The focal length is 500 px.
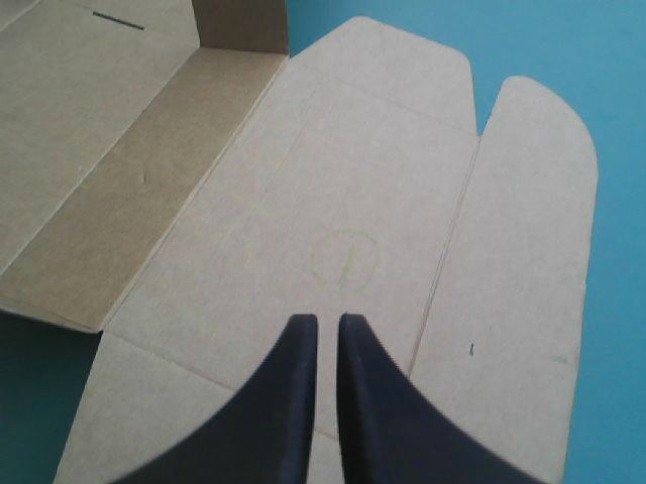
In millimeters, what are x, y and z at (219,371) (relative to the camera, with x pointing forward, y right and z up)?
(315, -65, -96)

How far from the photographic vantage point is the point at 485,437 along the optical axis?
0.998 ft

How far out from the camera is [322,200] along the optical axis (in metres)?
0.39

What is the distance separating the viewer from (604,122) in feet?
1.50

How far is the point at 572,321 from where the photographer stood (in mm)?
349

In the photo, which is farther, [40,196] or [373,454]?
[40,196]

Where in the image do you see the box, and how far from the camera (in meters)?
[332, 201], 0.393 meters

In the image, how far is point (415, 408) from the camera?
0.260 feet

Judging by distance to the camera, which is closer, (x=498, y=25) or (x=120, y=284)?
(x=120, y=284)

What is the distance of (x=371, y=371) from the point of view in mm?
91

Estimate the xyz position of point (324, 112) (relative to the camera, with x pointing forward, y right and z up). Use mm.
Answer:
(447, 2, 95)

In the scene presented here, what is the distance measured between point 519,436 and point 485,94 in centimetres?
30.1

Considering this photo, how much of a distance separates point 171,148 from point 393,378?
36.3 cm

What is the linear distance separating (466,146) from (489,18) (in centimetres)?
18.6

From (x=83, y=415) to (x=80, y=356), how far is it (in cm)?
3.8

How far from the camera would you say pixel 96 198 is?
383mm

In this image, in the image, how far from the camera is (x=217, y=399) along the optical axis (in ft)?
1.00

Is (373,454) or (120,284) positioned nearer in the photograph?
(373,454)
